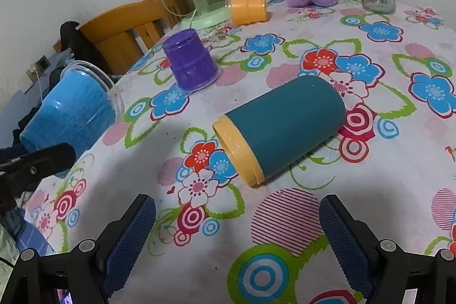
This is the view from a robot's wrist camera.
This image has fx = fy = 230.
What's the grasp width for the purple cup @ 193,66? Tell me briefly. Looks like 2.3 inches.
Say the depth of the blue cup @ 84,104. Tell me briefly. Around 6.0 inches.
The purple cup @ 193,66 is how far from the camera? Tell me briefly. It's roughly 12.1 inches from the lens.
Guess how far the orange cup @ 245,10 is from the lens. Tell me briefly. Close to 16.9 inches.
